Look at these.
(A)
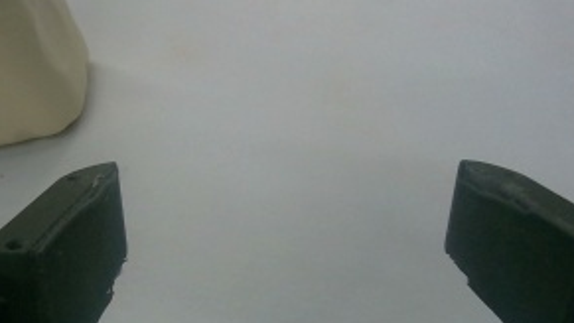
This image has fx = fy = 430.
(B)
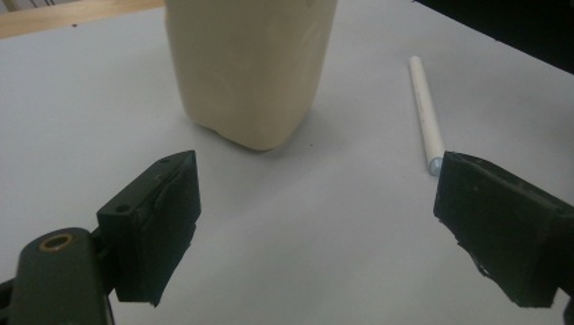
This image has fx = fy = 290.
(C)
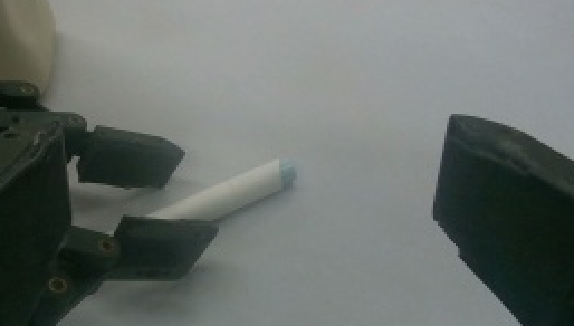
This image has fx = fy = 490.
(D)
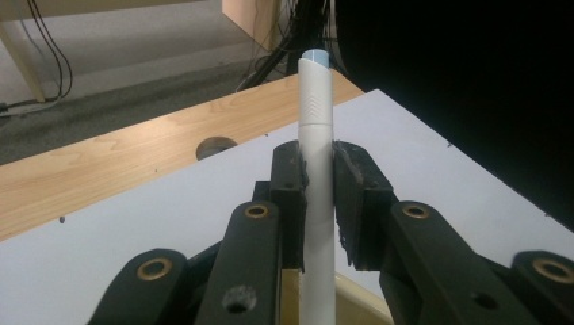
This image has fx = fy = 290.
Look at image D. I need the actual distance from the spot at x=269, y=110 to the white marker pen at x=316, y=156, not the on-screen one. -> 30.7 cm
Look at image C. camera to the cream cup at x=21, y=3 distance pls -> 21.2 cm
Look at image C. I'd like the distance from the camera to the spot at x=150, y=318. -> 18.0 cm
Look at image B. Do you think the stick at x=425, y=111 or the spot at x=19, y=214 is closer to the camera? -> the spot at x=19, y=214
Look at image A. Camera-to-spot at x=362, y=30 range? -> 28.2 cm
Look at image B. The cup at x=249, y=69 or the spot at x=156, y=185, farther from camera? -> the cup at x=249, y=69
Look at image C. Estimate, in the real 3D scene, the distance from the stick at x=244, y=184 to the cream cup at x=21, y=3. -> 13.7 cm
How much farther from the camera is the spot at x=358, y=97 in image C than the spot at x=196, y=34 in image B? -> 9.7 cm
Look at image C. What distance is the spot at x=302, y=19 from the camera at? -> 28.2 cm
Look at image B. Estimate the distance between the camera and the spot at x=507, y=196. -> 7.3 cm
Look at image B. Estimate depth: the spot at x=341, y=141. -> 22.2 cm
